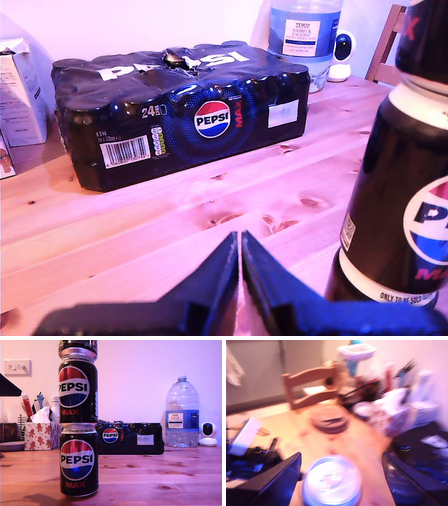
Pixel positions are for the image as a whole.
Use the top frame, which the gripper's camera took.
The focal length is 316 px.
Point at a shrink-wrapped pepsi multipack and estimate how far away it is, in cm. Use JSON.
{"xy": [183, 116], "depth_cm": 44.2}
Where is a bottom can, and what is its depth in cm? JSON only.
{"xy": [402, 209], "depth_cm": 15.5}
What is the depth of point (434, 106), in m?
0.135
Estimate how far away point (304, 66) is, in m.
0.536
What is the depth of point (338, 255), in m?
0.206
